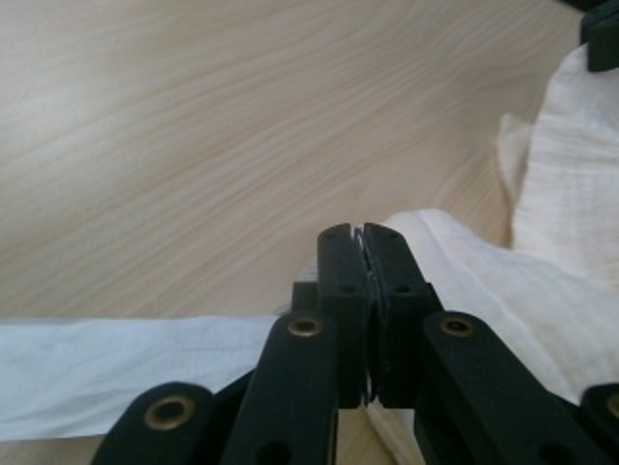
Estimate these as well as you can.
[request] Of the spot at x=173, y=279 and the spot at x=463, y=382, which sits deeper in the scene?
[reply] The spot at x=173, y=279.
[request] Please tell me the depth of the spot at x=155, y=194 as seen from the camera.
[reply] About 17.9 cm.
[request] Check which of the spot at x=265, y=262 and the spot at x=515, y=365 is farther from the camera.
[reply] The spot at x=265, y=262.
